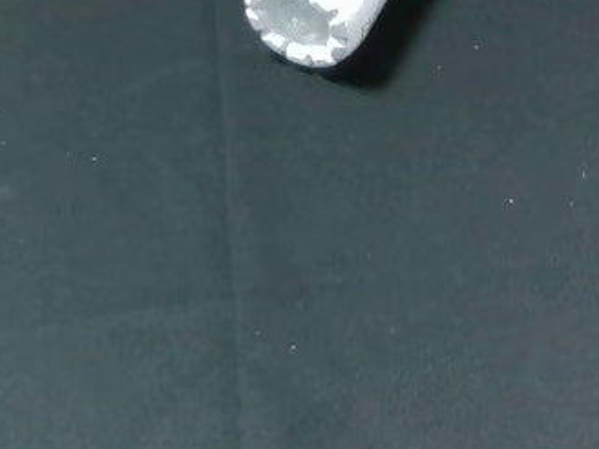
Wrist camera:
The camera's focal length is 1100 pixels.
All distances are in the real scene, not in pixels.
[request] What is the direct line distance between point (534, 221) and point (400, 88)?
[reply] approximately 3 inches
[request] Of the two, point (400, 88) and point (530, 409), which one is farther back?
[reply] point (400, 88)
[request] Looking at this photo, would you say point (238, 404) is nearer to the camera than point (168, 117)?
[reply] yes
